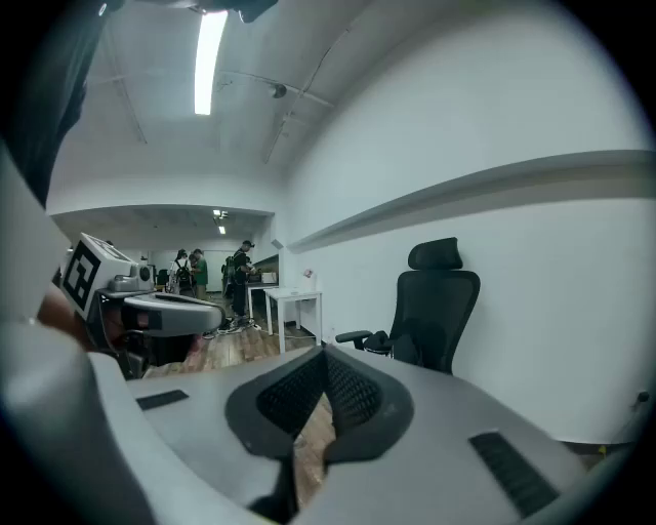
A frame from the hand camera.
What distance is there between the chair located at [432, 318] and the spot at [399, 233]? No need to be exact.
Approx. 623 mm
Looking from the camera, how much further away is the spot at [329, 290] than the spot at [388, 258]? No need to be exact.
Approx. 673 mm
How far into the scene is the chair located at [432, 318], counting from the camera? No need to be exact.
Approx. 704 mm
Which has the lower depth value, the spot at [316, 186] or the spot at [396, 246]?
The spot at [396, 246]
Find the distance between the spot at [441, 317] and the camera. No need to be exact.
Approx. 659 mm
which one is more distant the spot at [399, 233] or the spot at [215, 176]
The spot at [215, 176]
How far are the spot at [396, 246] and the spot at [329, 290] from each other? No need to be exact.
Approx. 977 mm
